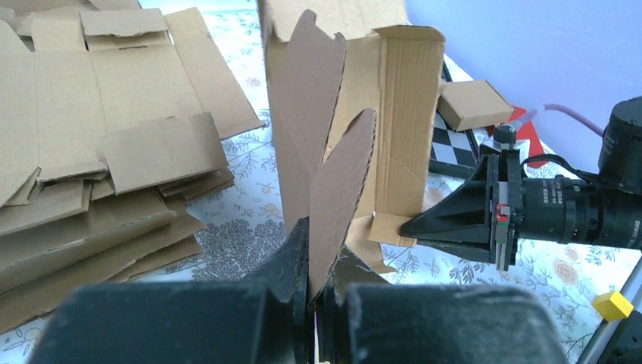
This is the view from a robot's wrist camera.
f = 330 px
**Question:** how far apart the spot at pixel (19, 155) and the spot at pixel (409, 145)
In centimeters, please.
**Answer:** Looks like 32.0 cm.

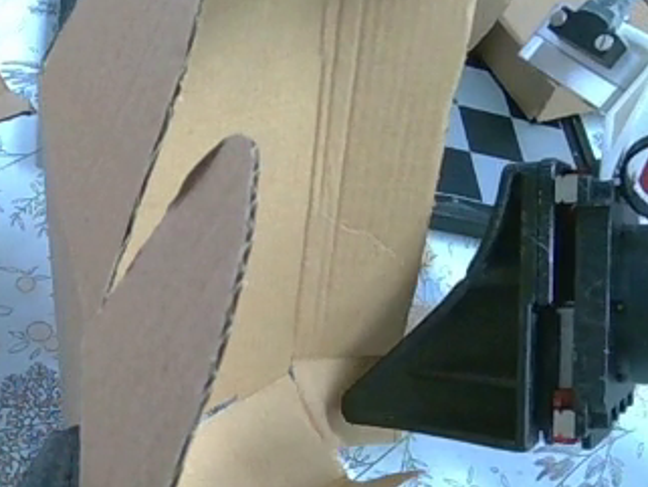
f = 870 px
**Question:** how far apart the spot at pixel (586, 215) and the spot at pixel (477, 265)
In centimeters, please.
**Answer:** Looks like 4.0 cm.

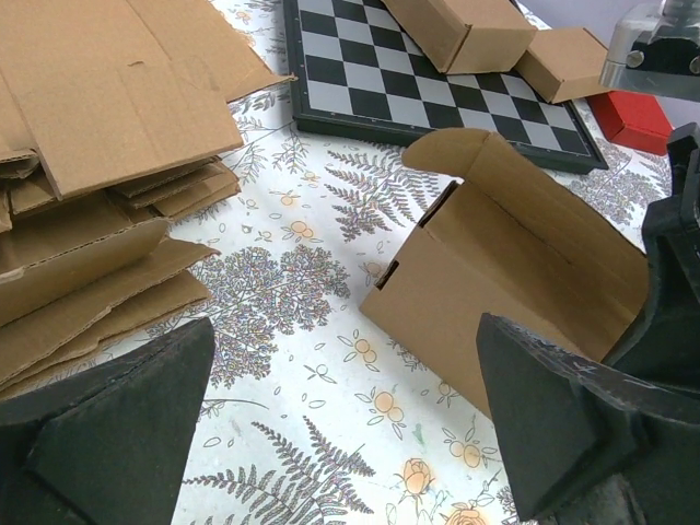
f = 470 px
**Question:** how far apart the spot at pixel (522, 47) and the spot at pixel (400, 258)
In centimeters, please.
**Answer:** Looks like 33.7 cm.

